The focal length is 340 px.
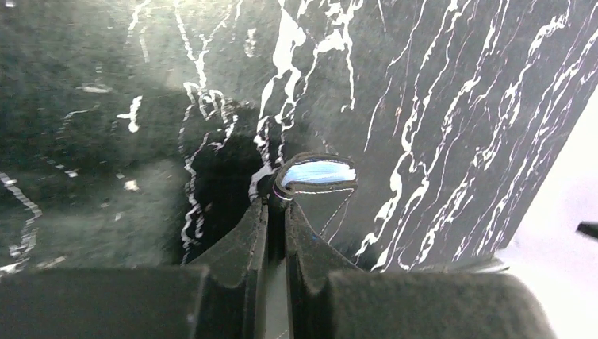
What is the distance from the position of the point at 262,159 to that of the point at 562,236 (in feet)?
1.828

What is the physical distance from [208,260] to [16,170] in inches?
4.08

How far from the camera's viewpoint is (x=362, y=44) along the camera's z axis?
0.208 m

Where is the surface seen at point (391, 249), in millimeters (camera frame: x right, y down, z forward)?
(90, 78, 340)

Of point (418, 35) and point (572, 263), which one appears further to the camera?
point (572, 263)

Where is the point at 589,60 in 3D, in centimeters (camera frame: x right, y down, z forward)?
(36.2, -13.6, 44.2)

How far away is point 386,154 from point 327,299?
24.2 cm

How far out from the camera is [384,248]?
0.332m

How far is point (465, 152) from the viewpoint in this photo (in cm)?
34.7

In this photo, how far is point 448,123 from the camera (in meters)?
0.305

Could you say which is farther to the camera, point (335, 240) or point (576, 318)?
point (576, 318)

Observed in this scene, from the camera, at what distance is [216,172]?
0.185 metres

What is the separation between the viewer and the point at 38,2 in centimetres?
11.3

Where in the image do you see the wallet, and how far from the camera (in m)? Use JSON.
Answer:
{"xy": [312, 189], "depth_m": 0.146}

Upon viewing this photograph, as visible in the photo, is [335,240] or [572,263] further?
[572,263]

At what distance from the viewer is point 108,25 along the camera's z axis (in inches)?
5.02

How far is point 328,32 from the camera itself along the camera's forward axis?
19.0 cm

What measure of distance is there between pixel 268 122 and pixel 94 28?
0.307 feet
